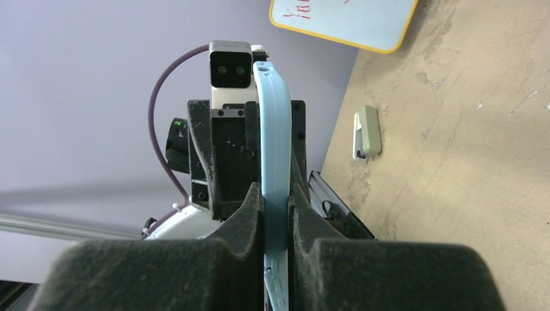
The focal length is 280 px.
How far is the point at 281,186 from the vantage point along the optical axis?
111mm

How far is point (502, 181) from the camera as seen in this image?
0.272m

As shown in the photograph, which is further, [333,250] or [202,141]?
[202,141]

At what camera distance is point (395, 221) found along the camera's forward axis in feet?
1.359

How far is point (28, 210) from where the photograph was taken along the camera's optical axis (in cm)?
72.2

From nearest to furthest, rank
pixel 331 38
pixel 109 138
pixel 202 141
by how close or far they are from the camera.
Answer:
pixel 202 141, pixel 331 38, pixel 109 138

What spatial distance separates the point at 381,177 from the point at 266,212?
413 millimetres

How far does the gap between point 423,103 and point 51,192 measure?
2.851 ft

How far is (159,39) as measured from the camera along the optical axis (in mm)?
643

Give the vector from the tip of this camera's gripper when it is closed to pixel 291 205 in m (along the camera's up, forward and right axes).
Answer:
(-0.002, -0.041, 0.006)

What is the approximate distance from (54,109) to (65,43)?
0.516 ft

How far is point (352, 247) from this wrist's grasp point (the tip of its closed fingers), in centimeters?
11.6

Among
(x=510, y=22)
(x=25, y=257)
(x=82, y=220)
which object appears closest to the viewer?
(x=510, y=22)

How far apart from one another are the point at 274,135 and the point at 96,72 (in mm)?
714

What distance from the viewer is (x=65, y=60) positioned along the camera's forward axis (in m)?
0.629

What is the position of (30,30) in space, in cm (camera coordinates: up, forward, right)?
(28.1, 60.2, -53.9)

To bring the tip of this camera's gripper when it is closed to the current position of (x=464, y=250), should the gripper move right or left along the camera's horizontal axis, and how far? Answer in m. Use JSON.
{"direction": "right", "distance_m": 0.024}

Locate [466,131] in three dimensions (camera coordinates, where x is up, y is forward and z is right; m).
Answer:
(0.033, 0.325, 0.216)

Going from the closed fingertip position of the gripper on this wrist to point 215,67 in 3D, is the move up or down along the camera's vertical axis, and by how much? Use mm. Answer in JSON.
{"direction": "up", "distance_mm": 106}

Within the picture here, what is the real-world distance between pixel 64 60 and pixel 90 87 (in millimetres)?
74

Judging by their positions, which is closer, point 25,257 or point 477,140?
point 477,140

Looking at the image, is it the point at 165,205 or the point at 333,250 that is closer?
the point at 333,250

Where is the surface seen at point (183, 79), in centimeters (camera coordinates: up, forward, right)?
(19.4, 67.5, -23.4)

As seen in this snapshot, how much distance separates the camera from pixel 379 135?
0.501m

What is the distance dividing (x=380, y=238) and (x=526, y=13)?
0.328 m

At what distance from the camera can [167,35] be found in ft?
2.112

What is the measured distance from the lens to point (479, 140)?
1.001 feet
